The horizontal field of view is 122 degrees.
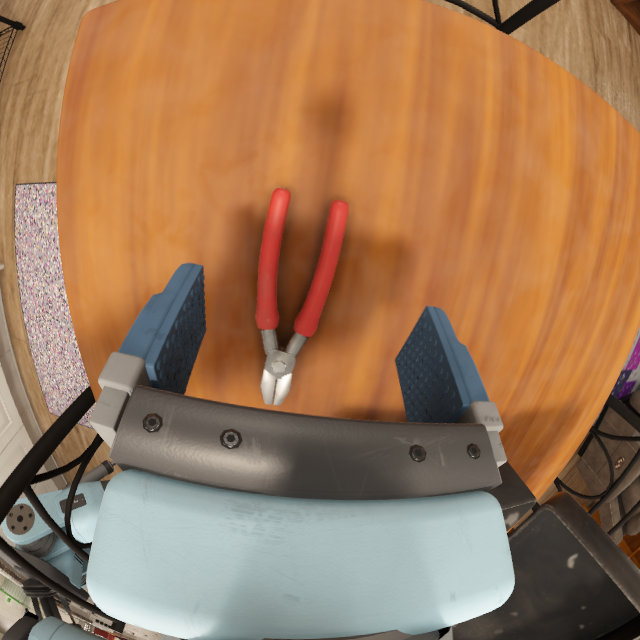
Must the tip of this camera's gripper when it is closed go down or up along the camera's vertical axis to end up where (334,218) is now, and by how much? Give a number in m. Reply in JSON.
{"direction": "up", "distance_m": 0.067}

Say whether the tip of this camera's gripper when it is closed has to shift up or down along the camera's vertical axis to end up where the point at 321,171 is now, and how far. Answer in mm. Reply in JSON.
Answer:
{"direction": "up", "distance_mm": 102}

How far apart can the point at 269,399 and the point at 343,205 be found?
16.6cm

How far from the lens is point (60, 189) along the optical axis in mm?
168

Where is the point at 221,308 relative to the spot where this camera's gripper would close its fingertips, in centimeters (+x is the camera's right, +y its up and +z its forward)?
(-7.3, 0.8, 9.4)

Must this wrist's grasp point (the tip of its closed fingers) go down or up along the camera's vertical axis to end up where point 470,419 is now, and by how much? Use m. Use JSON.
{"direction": "down", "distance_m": 0.033}

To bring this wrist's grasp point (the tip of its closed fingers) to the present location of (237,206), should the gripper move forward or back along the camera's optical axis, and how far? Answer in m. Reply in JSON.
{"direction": "forward", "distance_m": 0.065}

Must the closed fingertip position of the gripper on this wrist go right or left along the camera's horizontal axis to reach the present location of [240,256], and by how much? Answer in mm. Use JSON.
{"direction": "left", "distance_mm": 54}

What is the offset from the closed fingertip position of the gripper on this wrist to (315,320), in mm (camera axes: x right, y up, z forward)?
(1, -1, 90)

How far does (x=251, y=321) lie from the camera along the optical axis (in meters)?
0.23

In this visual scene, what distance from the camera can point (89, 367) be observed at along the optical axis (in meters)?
0.24

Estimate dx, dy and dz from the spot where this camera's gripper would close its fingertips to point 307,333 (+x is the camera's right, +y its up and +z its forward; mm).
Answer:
(-5, -11, 92)

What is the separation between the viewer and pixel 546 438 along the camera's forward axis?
13.83 inches

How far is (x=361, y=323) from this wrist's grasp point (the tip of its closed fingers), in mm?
116

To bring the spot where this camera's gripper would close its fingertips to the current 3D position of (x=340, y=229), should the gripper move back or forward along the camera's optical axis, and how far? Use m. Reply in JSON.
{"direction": "forward", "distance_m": 0.066}

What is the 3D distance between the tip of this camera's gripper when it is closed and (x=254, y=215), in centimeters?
10.9

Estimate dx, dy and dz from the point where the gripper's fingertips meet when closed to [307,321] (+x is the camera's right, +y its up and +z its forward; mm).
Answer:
(-5, -2, 88)

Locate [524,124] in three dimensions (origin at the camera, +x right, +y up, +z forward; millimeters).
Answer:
(177, 169, 178)
